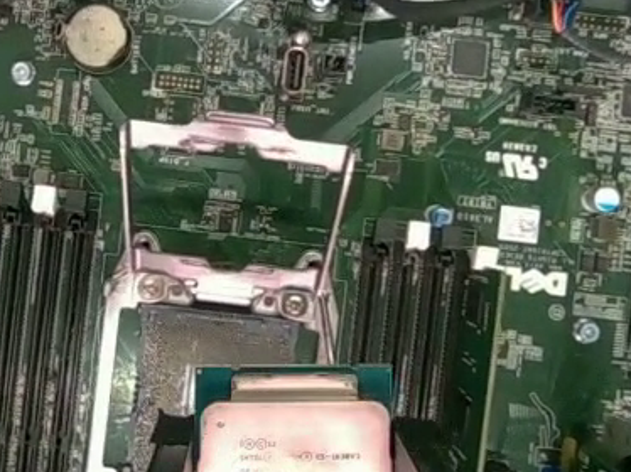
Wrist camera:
the spot at pixel [59, 469] z distance from camera	8.6 inches
the spot at pixel [491, 162] distance from viewpoint	9.0 inches
est. distance the spot at pixel [491, 162] to the spot at pixel [454, 171]	0.5 inches
